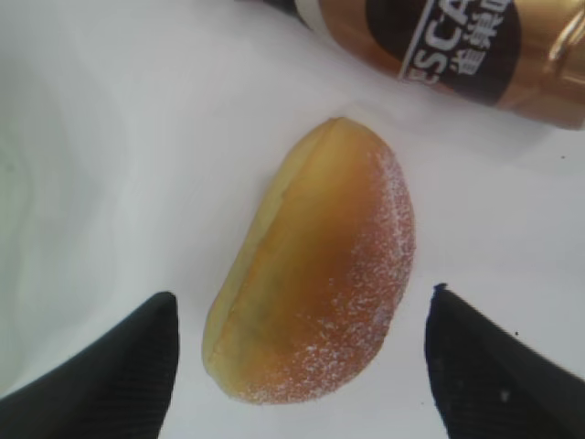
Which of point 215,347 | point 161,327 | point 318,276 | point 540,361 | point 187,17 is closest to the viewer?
point 540,361

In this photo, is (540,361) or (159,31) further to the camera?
(159,31)

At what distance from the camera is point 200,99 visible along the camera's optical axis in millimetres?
196

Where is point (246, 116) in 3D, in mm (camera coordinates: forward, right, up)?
(194, -20, 38)

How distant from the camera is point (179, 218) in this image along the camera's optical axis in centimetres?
20.8

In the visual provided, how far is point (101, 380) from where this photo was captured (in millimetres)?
78

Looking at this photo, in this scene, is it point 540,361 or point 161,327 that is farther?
point 161,327

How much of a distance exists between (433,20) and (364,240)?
0.218 feet

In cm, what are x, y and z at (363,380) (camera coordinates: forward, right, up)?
(21.1, 3.3, -8.2)

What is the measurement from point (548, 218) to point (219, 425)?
7.12 inches

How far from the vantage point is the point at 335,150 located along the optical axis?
14.4 centimetres

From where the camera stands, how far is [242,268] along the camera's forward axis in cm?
15.8

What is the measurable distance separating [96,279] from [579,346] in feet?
0.726

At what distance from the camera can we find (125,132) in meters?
0.204

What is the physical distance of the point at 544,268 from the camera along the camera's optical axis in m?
0.190

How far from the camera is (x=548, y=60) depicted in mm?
127

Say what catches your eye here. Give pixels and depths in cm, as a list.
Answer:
- white desk [120,137]: 20.5 cm
- bread [315,275]: 14.0 cm
- coffee [457,47]: 13.0 cm

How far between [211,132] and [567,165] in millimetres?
147
